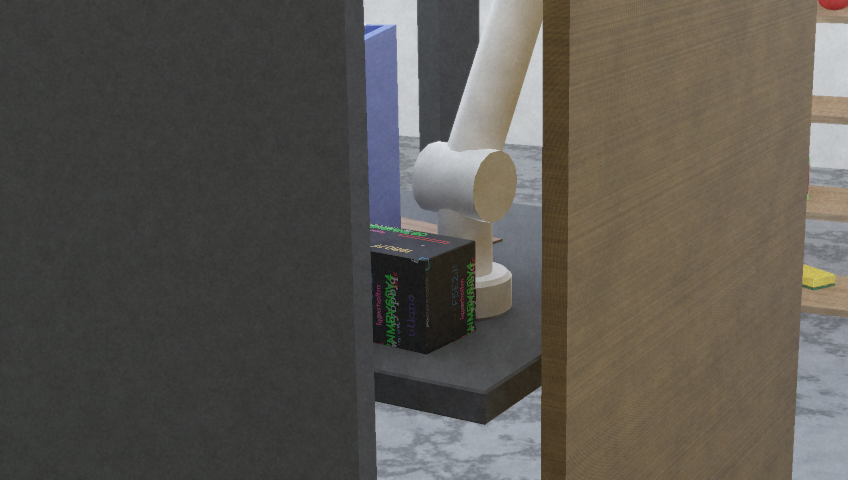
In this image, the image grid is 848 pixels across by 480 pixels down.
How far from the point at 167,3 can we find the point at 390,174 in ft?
1.806

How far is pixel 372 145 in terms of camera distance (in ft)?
4.446

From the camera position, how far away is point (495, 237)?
147.9cm

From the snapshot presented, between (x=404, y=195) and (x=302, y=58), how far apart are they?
828 millimetres

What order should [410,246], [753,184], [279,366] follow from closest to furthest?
[279,366], [410,246], [753,184]

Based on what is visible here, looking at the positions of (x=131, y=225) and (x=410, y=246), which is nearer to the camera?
(x=131, y=225)

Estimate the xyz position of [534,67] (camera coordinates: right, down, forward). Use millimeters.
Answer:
(396, -618, 5130)

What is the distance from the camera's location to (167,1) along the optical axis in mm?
900

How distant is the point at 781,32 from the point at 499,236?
0.356 m

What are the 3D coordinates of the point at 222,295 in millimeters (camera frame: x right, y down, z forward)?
(-131, 36, 933)

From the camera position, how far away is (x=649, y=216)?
3.631 ft

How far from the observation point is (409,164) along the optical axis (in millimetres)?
4928

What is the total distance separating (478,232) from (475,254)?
1.9 centimetres

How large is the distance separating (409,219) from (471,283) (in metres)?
0.384

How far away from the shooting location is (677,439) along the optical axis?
122.2cm

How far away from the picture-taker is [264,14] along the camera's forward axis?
0.863 meters

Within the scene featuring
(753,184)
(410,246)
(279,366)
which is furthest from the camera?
(753,184)

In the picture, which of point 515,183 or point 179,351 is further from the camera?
point 515,183

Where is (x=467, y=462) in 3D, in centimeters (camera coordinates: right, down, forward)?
(7.6, 39.0, 251.2)

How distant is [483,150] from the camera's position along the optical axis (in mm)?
1205

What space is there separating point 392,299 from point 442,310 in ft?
0.135

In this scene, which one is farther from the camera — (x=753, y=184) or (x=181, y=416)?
(x=753, y=184)

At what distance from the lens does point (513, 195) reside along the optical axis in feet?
4.033
